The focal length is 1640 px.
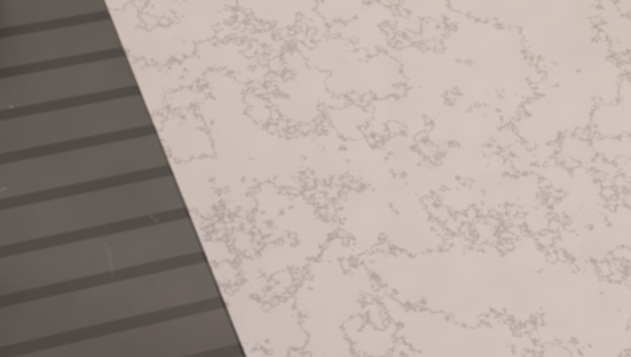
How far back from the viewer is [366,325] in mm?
1770

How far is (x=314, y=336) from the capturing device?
1752mm

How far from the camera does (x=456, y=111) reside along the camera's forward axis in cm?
198.2

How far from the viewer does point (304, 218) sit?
185.0 cm

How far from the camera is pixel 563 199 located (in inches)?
75.44

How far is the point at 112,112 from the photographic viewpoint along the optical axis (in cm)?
77.7
